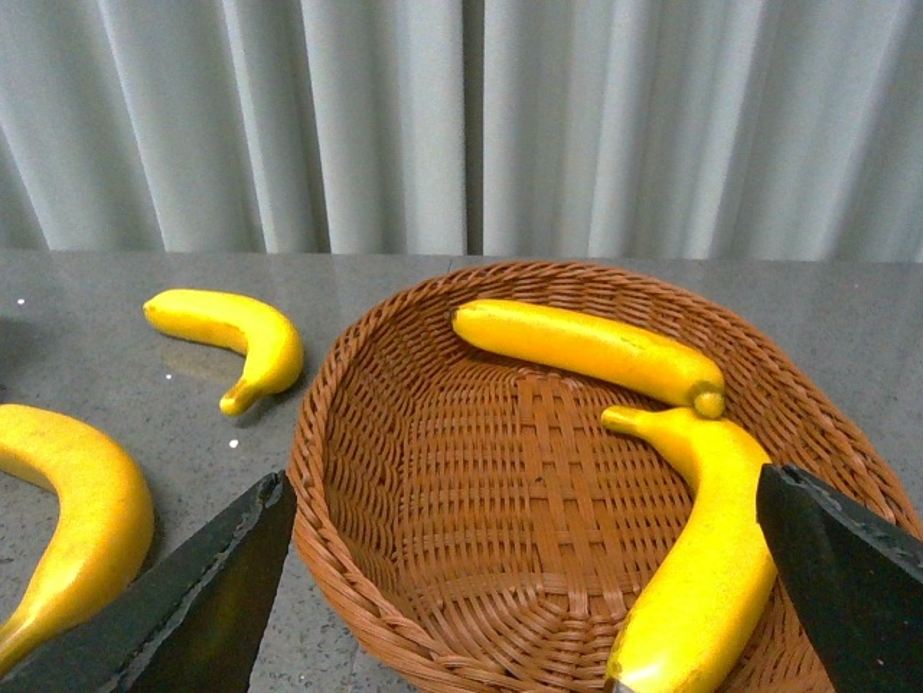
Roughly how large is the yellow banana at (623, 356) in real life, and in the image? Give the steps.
True size ≈ 17.6 cm
Opposite edges: (459, 307), (723, 387)
Size in pixels = √((723 − 459)² + (387 − 307)²) = 276 px
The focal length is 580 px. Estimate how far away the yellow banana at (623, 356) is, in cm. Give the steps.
Depth = focal length × true size / size in pixels = 580 × 17.6 / 276 = 37.0 cm
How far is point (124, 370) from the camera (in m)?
0.429
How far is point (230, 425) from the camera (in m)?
0.370
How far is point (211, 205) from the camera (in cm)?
63.3
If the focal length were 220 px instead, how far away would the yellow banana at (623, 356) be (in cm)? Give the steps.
Depth = focal length × true size / size in pixels = 220 × 17.6 / 276 = 14.0 cm
